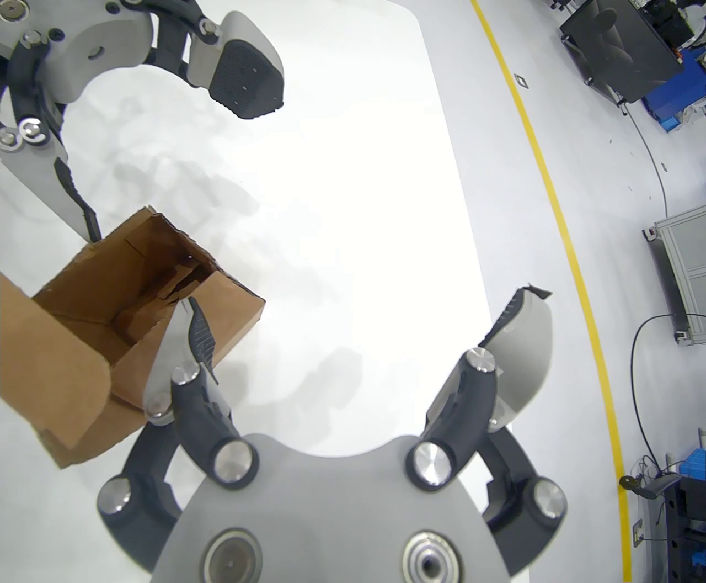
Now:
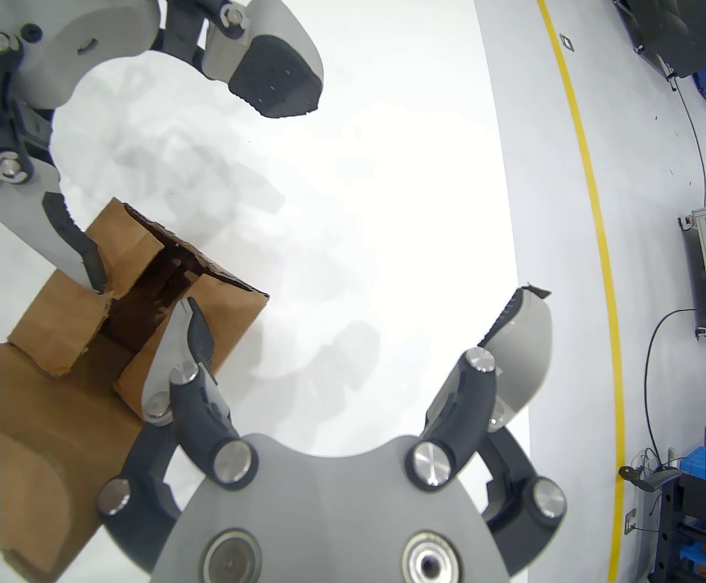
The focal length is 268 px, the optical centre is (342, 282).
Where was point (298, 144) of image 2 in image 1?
[273, 161]
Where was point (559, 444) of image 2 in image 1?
[556, 458]
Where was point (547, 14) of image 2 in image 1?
[502, 57]
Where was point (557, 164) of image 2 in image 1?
[522, 188]
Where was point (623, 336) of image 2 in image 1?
[604, 344]
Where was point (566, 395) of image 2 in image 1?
[556, 406]
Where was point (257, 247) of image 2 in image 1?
[237, 248]
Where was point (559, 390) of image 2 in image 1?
[549, 401]
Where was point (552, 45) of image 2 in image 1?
[508, 84]
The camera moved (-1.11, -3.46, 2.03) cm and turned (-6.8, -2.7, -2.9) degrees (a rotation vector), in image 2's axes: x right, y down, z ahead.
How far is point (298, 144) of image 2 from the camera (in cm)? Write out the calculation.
Match in image 1: (273, 161)
Lens distortion: small
With the camera's turn undone = (273, 161) rotated by (6.8, 2.7, 2.9) degrees = (290, 119)
Disparity in y = 119 - 144 = -25 px
Pixels from centre = 119 - 282 = -163 px
Depth = (focal length * move down - pixels from centre * move ahead) / disparity = (268 * (-3.46) - (-163) * 2.03) / (-25) = (-927.28 - (-330.89)) / (-25) = -596.39 / (-25) = 23.9 cm
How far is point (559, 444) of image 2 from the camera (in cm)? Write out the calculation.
Match in image 1: (556, 458)
Lens distortion: too large to triangulate
Depth ~ 109.8 cm
